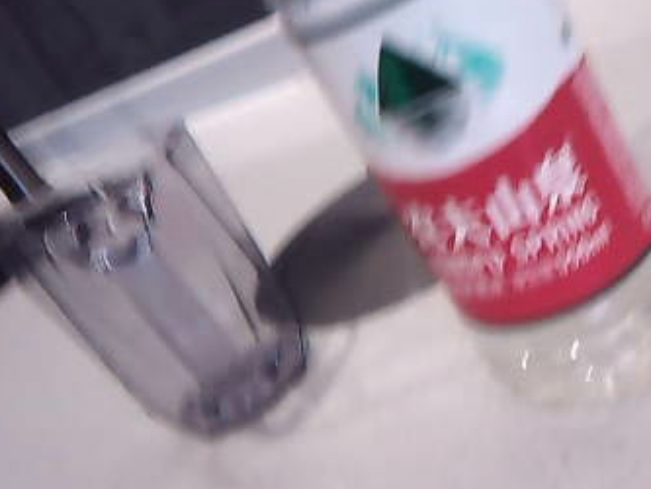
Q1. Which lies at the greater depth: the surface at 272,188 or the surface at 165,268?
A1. the surface at 272,188

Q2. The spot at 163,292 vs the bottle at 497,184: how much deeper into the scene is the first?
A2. ~4.2 inches

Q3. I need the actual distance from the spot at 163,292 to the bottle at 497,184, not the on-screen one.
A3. ~5.8 inches

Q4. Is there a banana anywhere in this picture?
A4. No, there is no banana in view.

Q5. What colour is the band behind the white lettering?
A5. Red.

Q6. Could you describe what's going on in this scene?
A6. The picture is blurry and tilted, showing a clear bottle with a red and white label on the right, over a pale surface. On the left is a see-through, greyish, cup-like object, and a dark shadow falls between the two. The top left corner is dark.

